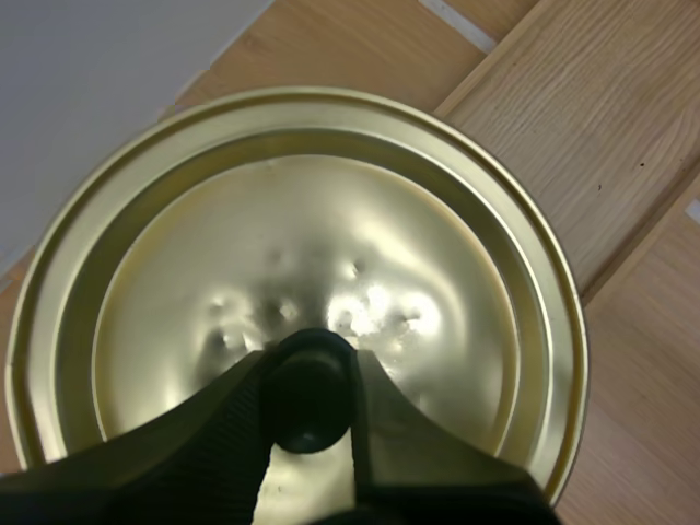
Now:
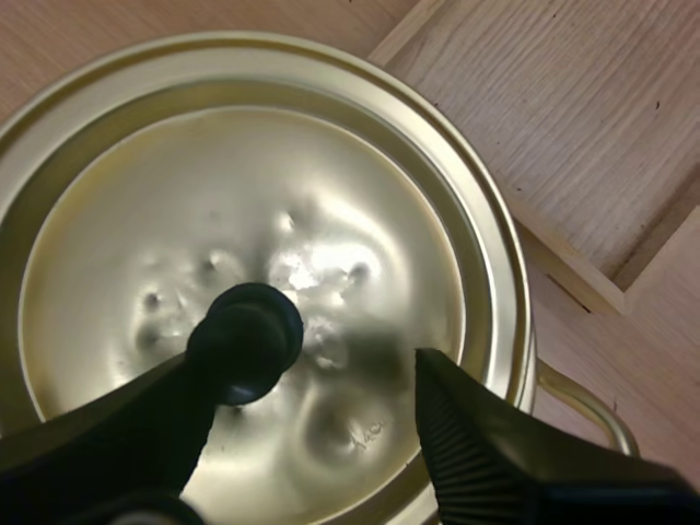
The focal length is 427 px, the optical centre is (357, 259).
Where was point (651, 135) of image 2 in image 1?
[596, 209]
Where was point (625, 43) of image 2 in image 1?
[573, 143]
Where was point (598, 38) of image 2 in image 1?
[554, 140]
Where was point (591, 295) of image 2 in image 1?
hidden
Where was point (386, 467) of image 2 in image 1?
hidden
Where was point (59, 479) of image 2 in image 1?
on the gripper
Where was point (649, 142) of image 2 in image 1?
[594, 214]
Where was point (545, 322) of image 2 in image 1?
hidden
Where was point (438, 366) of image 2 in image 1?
on the gripper
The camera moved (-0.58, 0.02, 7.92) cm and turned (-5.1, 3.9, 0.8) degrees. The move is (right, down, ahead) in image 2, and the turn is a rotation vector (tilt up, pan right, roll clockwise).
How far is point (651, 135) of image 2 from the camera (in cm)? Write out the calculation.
Same point in image 1: (596, 209)
Lens distortion: small
Without the rotation = (596, 209) rotated by (5.1, -3.9, -0.8) degrees = (561, 169)
Parallax in x = 561 - 651 = -90 px
Pixels from centre = 561 - 357 = 204 px
Depth = (focal length · move right - pixels from centre · move ahead) / parallax = (427 · (-0.58) - 204 · 7.92) / (-90) = (-247.66 - 1615.68) / (-90) = -1863.34 / (-90) = 20.7 cm
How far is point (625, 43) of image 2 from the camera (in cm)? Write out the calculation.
Same point in image 1: (573, 143)
Lens distortion: small
Without the rotation = (573, 143) rotated by (5.1, -3.9, -0.8) degrees = (541, 103)
Parallax in x = 541 - 625 = -84 px
Pixels from centre = 541 - 357 = 184 px
Depth = (focal length · move right - pixels from centre · move ahead) / parallax = (427 · (-0.58) - 184 · 7.92) / (-84) = (-247.66 - 1457.28) / (-84) = -1704.94 / (-84) = 20.3 cm
